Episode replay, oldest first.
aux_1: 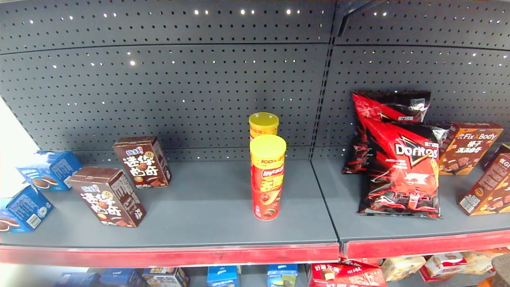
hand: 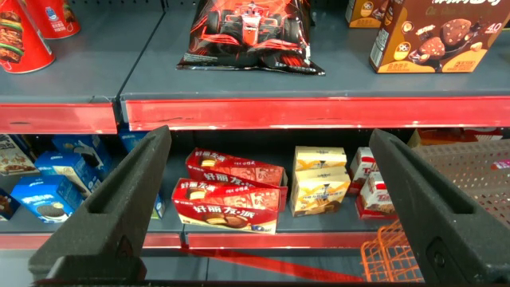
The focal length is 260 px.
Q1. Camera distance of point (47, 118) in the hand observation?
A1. Approximately 34.6 cm.

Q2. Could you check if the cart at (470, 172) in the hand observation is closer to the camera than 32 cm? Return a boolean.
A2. False

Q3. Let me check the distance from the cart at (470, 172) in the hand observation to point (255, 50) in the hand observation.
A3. roughly 44.9 cm

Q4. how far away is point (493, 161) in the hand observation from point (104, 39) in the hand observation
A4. Roughly 72.8 cm.

